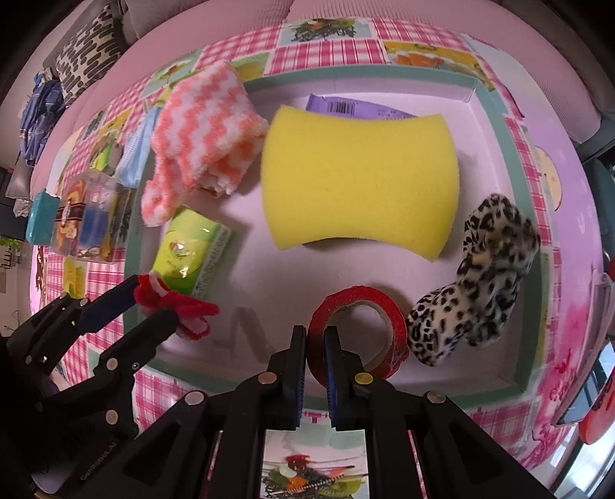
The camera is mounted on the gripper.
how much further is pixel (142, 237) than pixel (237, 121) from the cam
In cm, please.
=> 5.4 cm.
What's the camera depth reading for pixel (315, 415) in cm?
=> 14.2 cm.
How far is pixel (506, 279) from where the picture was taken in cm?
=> 7.3 cm.
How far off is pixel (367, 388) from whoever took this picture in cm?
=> 7.4 cm.
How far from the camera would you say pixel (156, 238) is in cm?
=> 17.8 cm.
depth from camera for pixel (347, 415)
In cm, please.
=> 6.7 cm.
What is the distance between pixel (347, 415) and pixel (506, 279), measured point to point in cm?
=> 8.1 cm.
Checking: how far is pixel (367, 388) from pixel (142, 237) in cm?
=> 20.4 cm.
